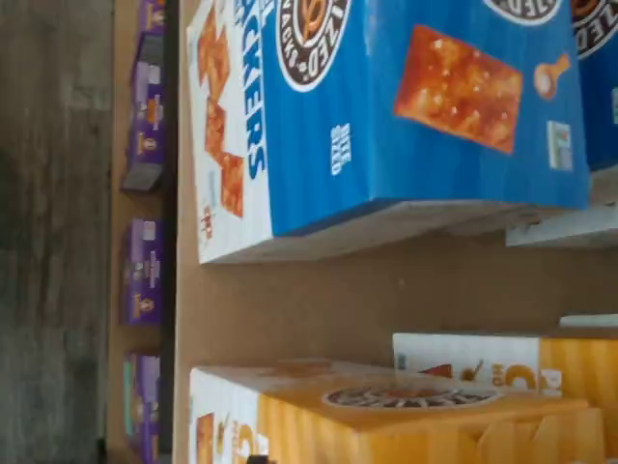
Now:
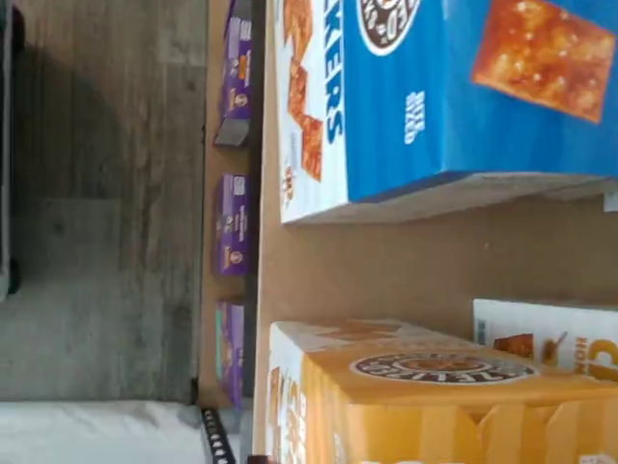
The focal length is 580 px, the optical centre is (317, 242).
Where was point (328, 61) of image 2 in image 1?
[248, 99]
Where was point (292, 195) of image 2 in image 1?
[211, 234]
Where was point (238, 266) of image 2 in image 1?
[150, 314]
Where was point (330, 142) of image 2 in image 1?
[252, 178]
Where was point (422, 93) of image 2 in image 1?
[347, 125]
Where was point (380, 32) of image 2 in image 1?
[302, 70]
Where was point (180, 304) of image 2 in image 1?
[84, 359]
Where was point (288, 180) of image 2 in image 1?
[206, 219]
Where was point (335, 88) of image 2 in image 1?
[256, 125]
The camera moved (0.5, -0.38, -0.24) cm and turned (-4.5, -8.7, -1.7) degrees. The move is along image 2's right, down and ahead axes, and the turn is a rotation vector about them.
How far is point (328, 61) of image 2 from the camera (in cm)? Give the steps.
In image 1: (248, 99)
Lens distortion: small
Without the rotation = (248, 99) rotated by (4.5, 8.7, 1.7) degrees = (341, 50)
Parallax in x = 341 − 328 = 13 px
Pixels from centre = 341 − 317 = 24 px
Depth = (focal length × move right − pixels from centre × move ahead) / parallax = (580 × 0.5 − 24 × (-0.24)) / 13 = (290 − (-5.76)) / 13 = 295.76 / 13 = 22.8 cm
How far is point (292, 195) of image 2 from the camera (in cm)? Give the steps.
In image 1: (211, 234)
Lens distortion: small
Without the rotation = (211, 234) rotated by (4.5, 8.7, 1.7) degrees = (301, 187)
Parallax in x = 301 − 292 = 9 px, too small to triangulate
Depth by eye ≈ 31.0 cm
